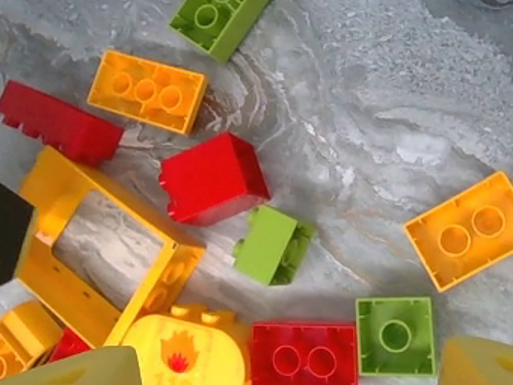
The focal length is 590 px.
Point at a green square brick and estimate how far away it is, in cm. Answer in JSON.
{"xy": [396, 334], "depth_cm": 24.9}
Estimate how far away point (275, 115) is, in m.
0.305
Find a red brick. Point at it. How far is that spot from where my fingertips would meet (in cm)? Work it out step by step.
Where the fingertips would meet: pixel (289, 370), depth: about 9.3 cm
Red brick: pixel (304, 361), depth: about 25.5 cm
Ahead = object depth - fingertip depth = 25.5 - 9.3 = 16.2 cm
Right of the fingertips: about 0.8 cm
Down from the fingertips: about 5.7 cm
Total distance = sqrt(ahead^2 + right^2 + down^2) = sqrt(16.2^2 + 0.8^2 + 5.7^2) = 17.2 cm
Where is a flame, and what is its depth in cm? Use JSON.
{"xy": [186, 358], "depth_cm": 26.2}
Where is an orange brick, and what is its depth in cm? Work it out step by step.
Position in the image: (474, 230)
Edges: (454, 197), (492, 265)
Size in pixels = sqrt((492 - 454)^2 + (265 - 197)^2) = 78 px
Real size: about 3.2 cm
Depth = focal length * real size / size in pixels = 590 * 3.2 / 78 = 24.2 cm
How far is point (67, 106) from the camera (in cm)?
31.1
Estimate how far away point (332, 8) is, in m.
0.306
